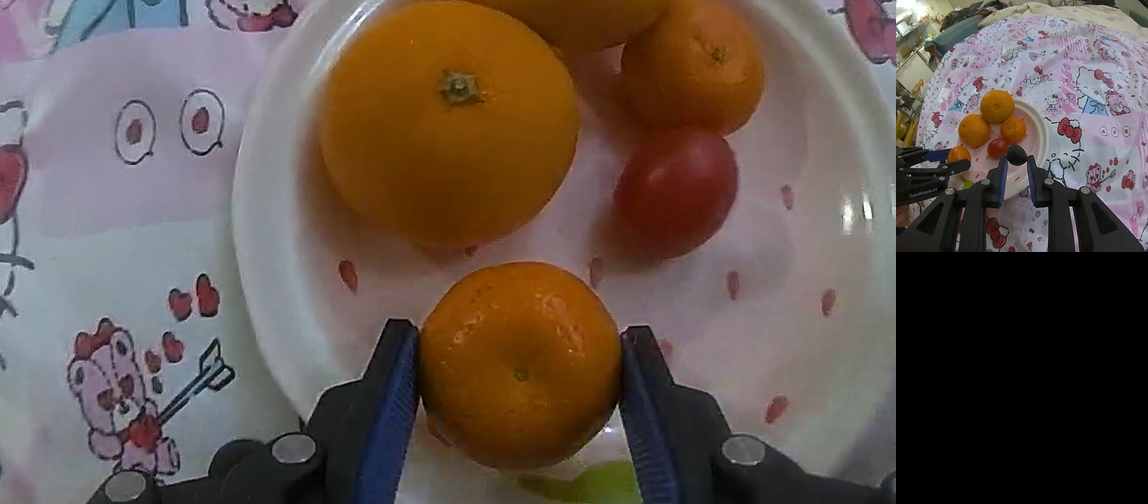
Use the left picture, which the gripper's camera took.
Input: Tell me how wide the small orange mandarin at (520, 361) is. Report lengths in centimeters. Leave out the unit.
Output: 3.8
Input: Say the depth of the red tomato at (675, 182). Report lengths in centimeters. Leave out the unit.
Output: 14.9
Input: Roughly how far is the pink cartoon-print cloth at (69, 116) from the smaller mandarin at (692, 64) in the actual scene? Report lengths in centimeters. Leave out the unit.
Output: 18.7
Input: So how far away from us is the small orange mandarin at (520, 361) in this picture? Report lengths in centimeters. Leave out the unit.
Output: 10.4
